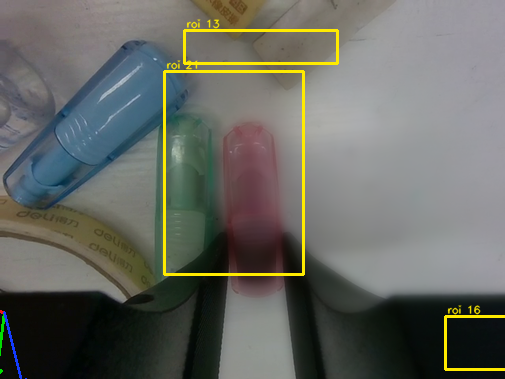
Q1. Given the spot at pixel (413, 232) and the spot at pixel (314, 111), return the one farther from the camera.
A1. spot at pixel (413, 232)

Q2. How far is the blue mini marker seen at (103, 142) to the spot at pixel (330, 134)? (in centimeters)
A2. 8.9

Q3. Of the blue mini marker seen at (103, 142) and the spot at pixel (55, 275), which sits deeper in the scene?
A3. spot at pixel (55, 275)

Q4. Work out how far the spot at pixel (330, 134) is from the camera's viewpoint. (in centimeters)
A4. 13.1

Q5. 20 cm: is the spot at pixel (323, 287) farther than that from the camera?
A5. No.

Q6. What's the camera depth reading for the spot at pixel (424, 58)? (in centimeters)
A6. 12.0

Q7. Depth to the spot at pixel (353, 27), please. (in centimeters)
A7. 10.4

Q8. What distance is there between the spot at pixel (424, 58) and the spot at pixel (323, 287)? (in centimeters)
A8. 9.8

